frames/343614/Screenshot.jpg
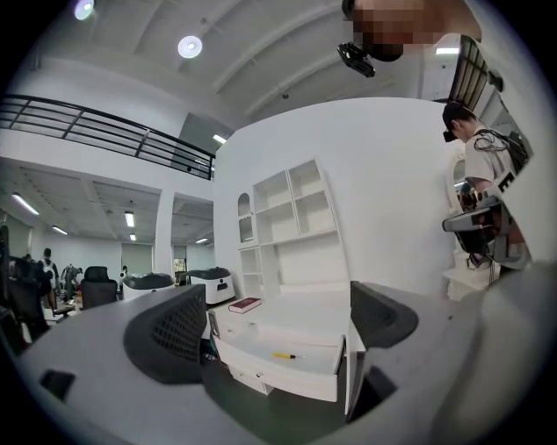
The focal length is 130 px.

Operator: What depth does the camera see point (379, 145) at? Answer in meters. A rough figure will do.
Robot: 0.9 meters or so.
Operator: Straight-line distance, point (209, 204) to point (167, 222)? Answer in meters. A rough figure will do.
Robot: ~1.0 meters
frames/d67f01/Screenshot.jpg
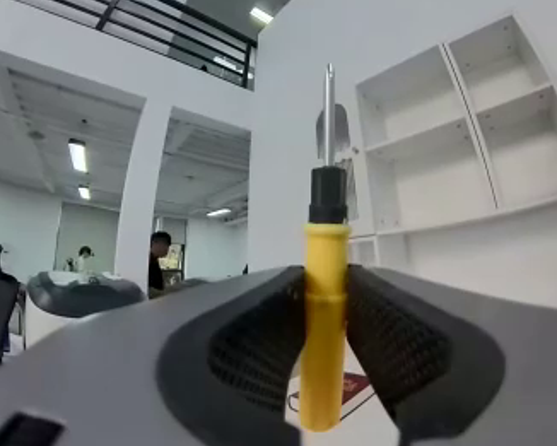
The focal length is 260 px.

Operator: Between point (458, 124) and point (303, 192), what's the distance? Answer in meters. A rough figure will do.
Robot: I get 1.1 meters.
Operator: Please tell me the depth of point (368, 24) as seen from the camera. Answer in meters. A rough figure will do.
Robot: Around 1.2 meters.
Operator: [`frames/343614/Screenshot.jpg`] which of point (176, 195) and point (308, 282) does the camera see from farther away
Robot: The more distant is point (176, 195).
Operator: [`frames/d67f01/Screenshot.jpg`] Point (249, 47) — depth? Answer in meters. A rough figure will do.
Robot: The depth is 2.5 meters.
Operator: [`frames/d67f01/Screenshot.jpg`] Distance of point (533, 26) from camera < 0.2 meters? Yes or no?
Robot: No
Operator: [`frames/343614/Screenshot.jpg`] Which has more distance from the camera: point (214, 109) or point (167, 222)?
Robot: Point (214, 109) is farther.
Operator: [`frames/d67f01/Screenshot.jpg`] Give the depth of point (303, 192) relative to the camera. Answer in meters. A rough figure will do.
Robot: Somewhere near 1.6 meters.
